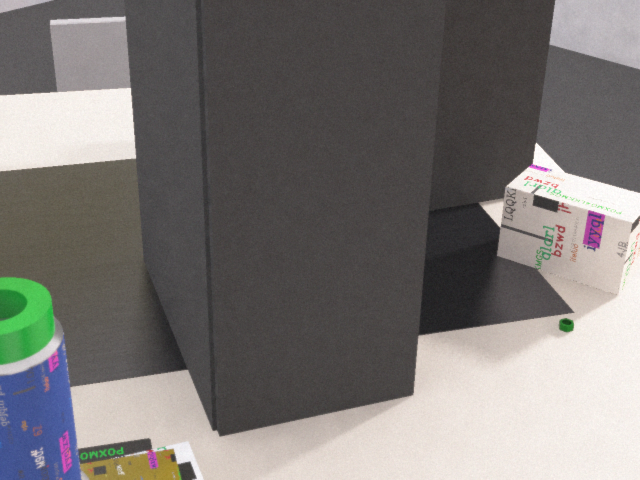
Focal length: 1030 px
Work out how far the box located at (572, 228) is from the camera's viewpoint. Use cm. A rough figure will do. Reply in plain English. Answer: The camera is separated from the box located at (572, 228) by 101 cm.
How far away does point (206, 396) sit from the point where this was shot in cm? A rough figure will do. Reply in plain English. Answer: The distance between the lens and point (206, 396) is 82 cm.
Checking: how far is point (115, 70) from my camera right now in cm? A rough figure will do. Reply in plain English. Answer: The distance between the lens and point (115, 70) is 382 cm.
